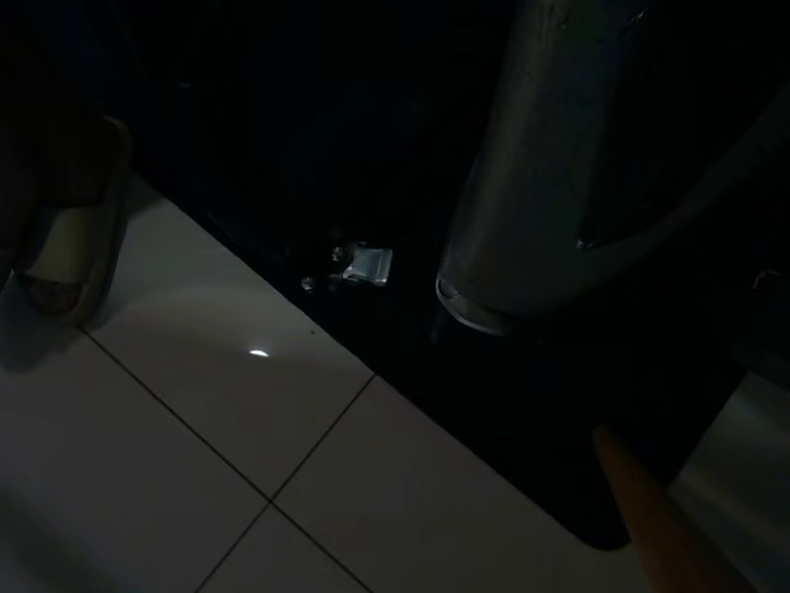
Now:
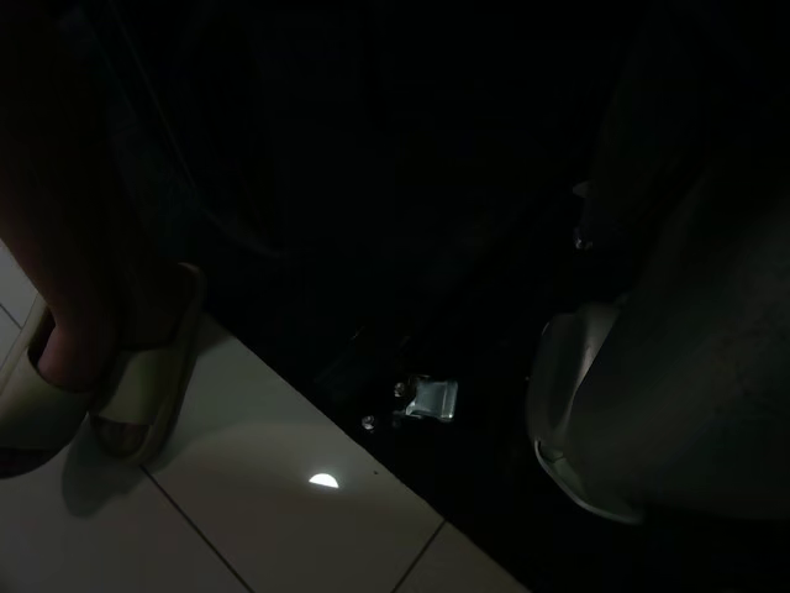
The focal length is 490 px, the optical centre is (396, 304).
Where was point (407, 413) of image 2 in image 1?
[344, 276]
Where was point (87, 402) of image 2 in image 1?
[10, 259]
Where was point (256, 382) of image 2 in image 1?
[192, 246]
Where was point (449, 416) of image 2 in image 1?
[383, 281]
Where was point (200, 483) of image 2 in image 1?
[140, 341]
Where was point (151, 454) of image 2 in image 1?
[86, 313]
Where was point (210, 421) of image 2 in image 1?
[146, 283]
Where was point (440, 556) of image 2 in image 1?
[369, 404]
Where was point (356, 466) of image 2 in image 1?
[293, 326]
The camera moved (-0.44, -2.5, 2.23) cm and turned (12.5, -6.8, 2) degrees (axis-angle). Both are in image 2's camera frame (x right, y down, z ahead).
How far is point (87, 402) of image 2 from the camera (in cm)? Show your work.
Match in image 1: (10, 259)
Lens distortion: small
Corrected for the turn = (10, 259) rotated by (-12.5, 6.8, -2) degrees = (95, 377)
Shift in y = 377 - 402 = -25 px
Pixels from centre = 377 - 304 = 73 px
Depth = (focal length * move down - pixels from centre * move ahead) / shift = (490 * (-2.5) - 73 * 2.23) / (-25) = (-1225 - 162.79) / (-25) = -1387.79 / (-25) = 55.5 cm
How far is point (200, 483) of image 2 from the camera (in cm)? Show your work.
Match in image 1: (140, 341)
Lens distortion: small
Corrected for the turn = (140, 341) rotated by (-12.5, 6.8, -2) degrees = (204, 455)
Shift in y = 455 - 483 = -28 px
Pixels from centre = 455 - 304 = 151 px
Depth = (focal length * move down - pixels from centre * move ahead) / shift = (490 * (-2.5) - 151 * 2.23) / (-28) = (-1225 - 336.73) / (-28) = -1561.73 / (-28) = 55.8 cm
